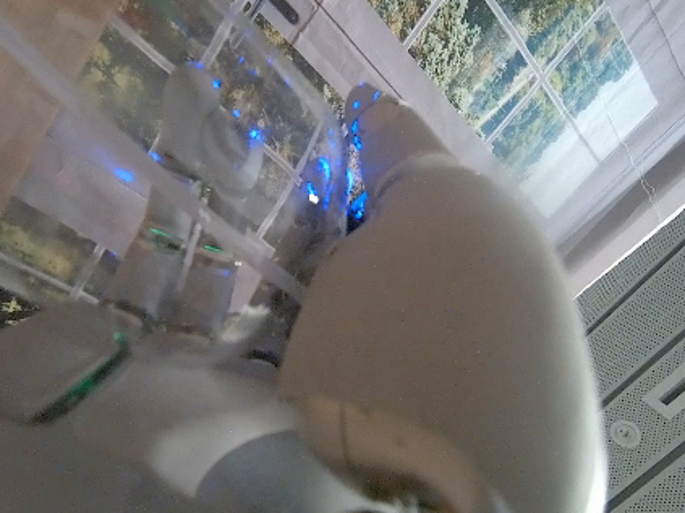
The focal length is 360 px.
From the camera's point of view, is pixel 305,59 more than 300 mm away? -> Yes.
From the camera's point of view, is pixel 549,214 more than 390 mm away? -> Yes.
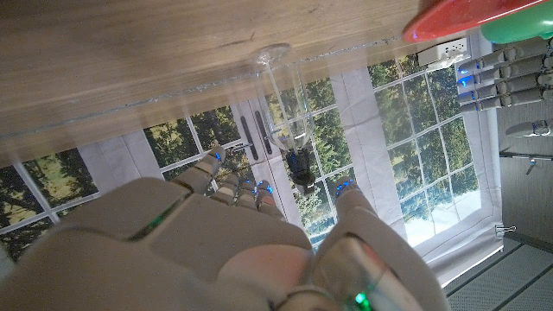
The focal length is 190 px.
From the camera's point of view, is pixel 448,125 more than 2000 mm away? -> No.
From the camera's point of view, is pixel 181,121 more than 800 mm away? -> No.
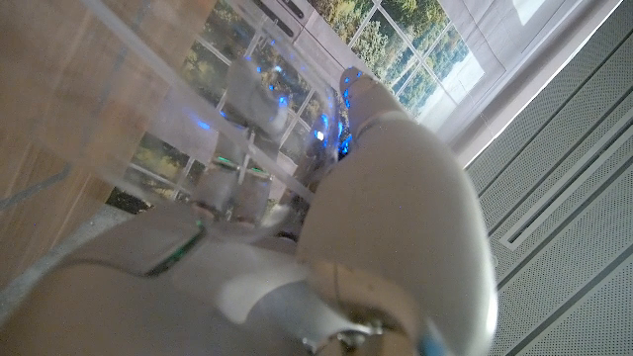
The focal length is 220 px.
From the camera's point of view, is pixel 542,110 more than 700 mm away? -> Yes.
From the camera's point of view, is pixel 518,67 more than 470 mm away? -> Yes.
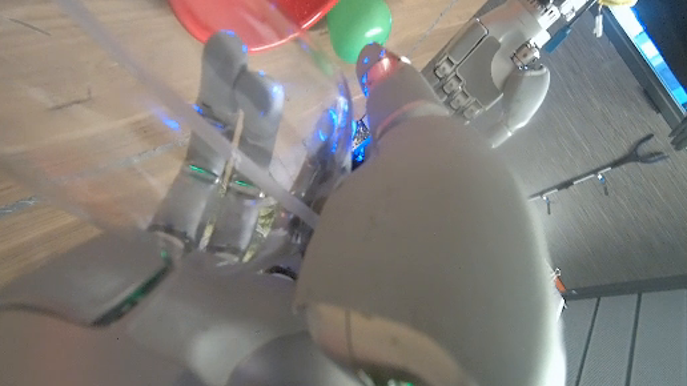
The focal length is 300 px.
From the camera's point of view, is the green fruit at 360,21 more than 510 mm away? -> No.
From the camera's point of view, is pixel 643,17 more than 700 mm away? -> Yes.
